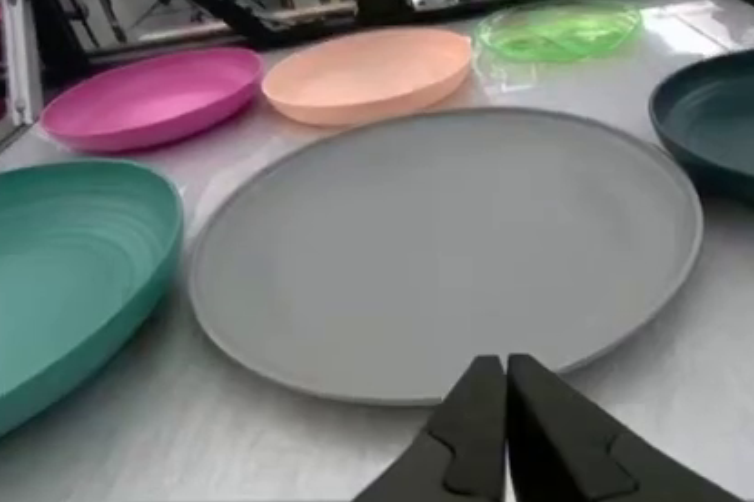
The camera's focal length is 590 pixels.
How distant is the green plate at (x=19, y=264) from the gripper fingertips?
37.8 centimetres
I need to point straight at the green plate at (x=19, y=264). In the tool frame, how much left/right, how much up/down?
left 27.5 centimetres, down 5.4 centimetres
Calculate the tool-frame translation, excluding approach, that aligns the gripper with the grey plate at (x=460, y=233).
left 0.1 centimetres, down 2.6 centimetres
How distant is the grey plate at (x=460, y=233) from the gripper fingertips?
22.1 centimetres
